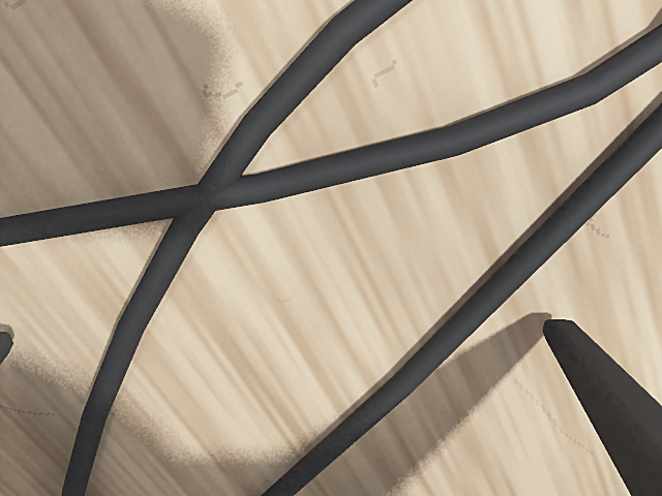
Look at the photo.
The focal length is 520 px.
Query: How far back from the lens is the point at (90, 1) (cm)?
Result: 7.6 centimeters
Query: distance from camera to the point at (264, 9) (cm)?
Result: 7.6 centimeters
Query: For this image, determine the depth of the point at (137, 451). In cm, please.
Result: 11.7 centimeters
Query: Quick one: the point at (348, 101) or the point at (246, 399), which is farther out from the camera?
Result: the point at (246, 399)
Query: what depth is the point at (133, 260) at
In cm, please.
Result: 9.5 centimeters
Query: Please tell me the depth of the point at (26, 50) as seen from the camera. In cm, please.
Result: 7.9 centimeters
